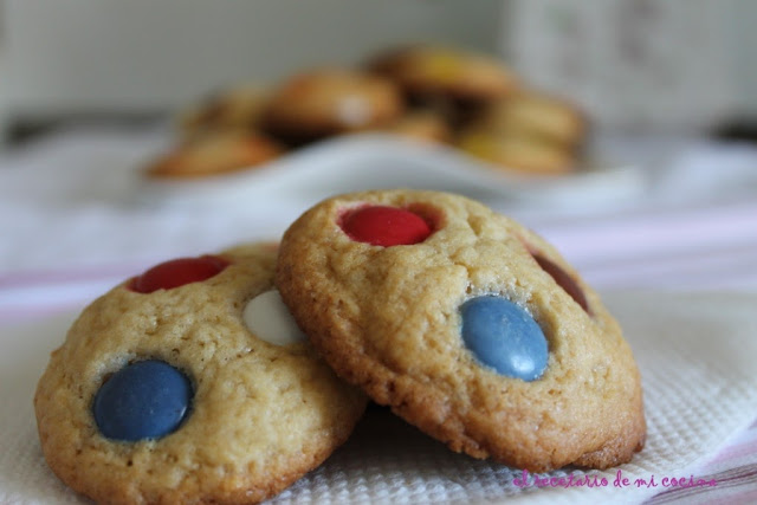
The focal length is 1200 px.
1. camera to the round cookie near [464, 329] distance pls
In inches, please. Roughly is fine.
~7 inches.
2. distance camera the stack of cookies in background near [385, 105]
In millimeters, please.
~424 millimeters.
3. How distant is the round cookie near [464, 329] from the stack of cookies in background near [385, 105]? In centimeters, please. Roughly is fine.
~26 centimeters.
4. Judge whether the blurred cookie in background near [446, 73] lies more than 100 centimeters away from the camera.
No.
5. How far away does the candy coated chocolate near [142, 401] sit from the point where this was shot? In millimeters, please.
~168 millimeters.
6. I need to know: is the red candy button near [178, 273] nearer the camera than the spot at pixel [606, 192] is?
Yes.
